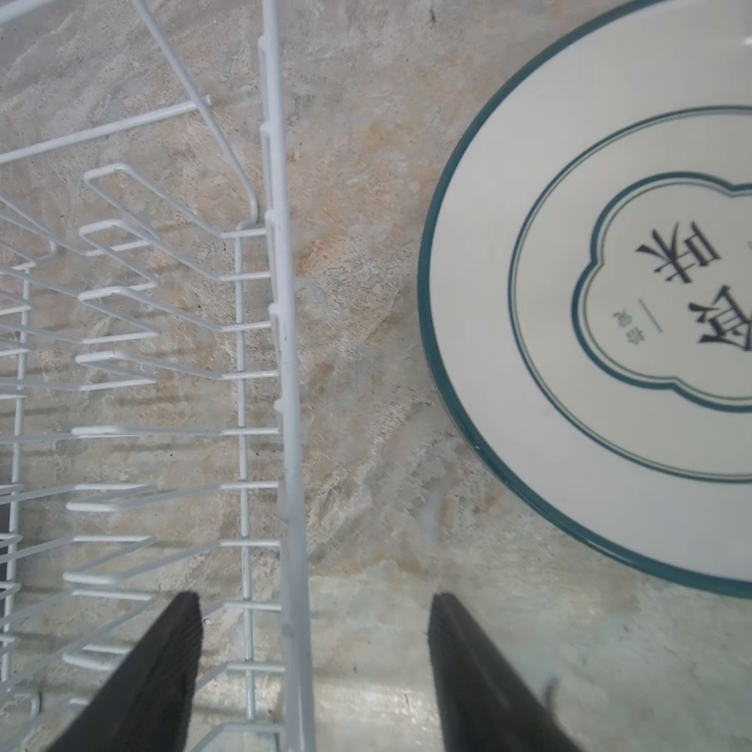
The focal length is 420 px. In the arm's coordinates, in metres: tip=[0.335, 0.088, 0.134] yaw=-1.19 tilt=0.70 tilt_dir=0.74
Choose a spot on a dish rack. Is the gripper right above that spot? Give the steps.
Dish rack: at (9, 698)
Where the gripper would land: (315, 609)
Gap right in the picture ≈ -0.229 m
Gap up in the picture ≈ -0.101 m
Picture right, in the arm's axes = (cos(yaw), sin(yaw)) = (cos(-1.19), sin(-1.19)) = (0.372, -0.928)
Picture up, in the arm's axes = (-sin(yaw), cos(yaw)) = (0.928, 0.372)
Move = gap right * picture right + gap up * picture up = -0.229 * (0.372, -0.928) + (-0.101) * (0.928, 0.372) = (-0.179, 0.175) m
Goal = tip + move = (0.335, 0.088) + (-0.179, 0.175) = (0.156, 0.263) m
Distance to move = sqrt((-0.179)^2 + 0.175^2) = 0.250 m
Lined up (within 0.02 m)? 0.250 >= 0.02, so no
